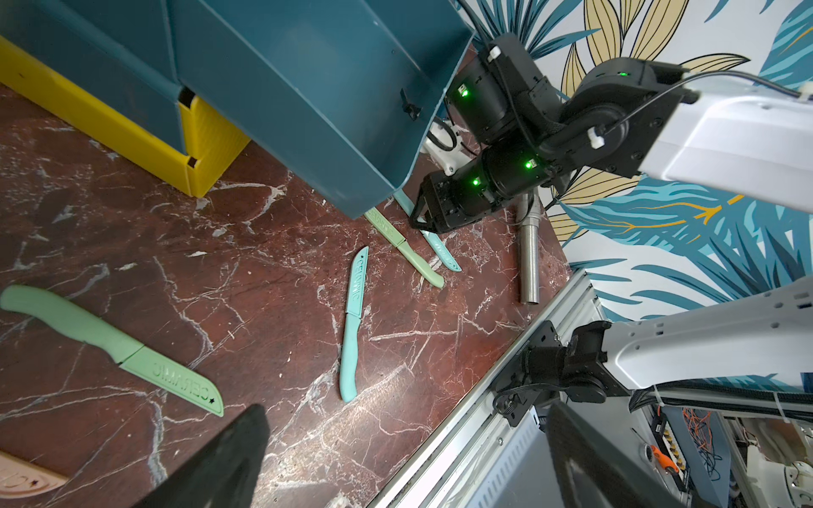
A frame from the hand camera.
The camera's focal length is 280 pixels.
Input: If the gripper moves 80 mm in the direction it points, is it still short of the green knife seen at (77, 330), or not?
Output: yes
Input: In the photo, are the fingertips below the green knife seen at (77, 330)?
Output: Yes.
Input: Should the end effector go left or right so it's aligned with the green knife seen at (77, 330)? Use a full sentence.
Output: To bring the tool in line with the green knife seen at (77, 330), nudge it left.
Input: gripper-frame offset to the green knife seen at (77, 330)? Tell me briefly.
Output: Shift 249 mm left, 58 mm down and 105 mm forward.
